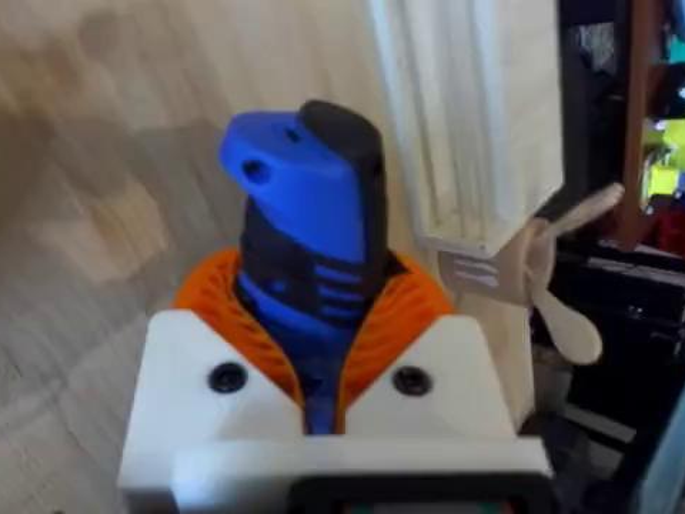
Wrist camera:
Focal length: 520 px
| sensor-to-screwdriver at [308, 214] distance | 0.16 meters |
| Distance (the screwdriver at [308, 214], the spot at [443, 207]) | 0.19 meters |
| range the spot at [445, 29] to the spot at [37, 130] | 0.21 meters |
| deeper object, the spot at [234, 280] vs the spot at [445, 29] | The spot at [445, 29] |
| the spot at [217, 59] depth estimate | 0.22 meters |
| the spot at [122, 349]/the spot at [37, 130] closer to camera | The spot at [37, 130] |
